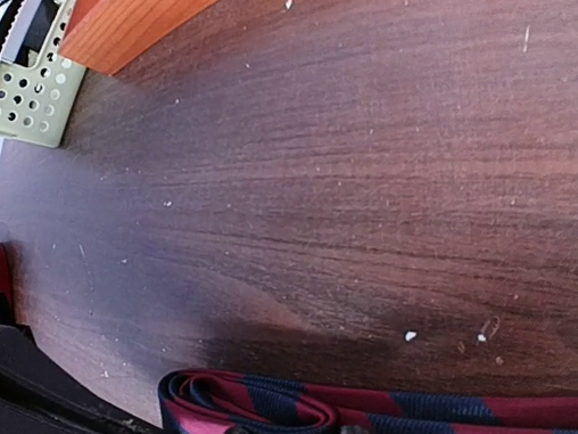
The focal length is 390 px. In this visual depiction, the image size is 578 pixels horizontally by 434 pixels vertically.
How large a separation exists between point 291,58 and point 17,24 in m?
0.244

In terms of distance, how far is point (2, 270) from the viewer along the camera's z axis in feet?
1.130

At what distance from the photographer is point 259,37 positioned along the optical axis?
0.559 ft

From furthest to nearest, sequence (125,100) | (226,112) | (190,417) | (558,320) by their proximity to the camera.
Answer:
(125,100)
(226,112)
(190,417)
(558,320)

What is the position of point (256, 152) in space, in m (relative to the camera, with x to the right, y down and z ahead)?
(-0.013, -0.027, 0.157)

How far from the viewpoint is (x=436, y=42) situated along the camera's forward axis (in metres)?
0.118

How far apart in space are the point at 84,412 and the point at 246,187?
104 millimetres

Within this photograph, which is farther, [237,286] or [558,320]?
[237,286]

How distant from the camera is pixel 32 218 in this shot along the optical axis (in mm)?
325

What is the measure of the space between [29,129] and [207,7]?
0.633ft

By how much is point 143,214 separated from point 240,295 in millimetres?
83

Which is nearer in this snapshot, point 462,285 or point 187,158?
point 462,285

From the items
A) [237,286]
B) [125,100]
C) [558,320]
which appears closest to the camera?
[558,320]

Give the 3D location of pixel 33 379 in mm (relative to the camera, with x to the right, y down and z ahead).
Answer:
(-83, 52, 98)

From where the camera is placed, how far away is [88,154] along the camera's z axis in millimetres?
261

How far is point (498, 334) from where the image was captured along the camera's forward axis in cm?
9.2

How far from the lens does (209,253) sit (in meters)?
0.162

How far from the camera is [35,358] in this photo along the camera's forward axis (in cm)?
10.7

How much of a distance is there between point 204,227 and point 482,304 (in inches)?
4.59

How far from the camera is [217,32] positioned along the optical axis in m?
0.192

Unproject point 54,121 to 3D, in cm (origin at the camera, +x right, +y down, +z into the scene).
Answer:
(-20.6, -8.6, 29.0)

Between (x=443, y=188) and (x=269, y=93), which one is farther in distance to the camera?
(x=269, y=93)

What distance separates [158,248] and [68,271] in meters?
0.118
